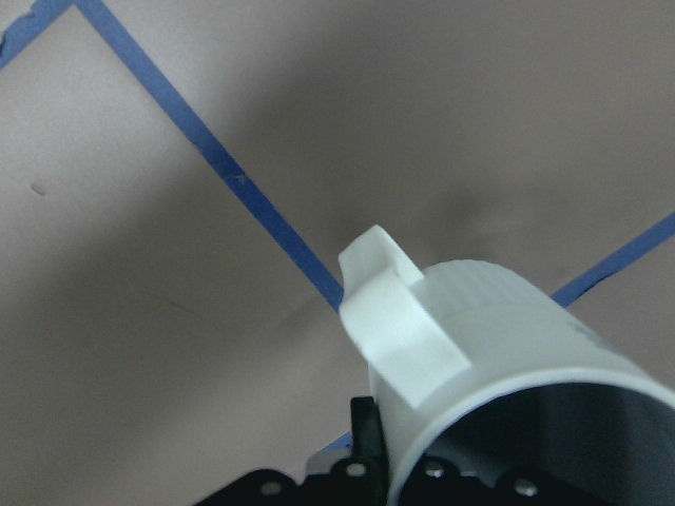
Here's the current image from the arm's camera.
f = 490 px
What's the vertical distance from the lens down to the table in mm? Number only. 222
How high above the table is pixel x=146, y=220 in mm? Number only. 0
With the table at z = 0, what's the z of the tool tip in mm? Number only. 82
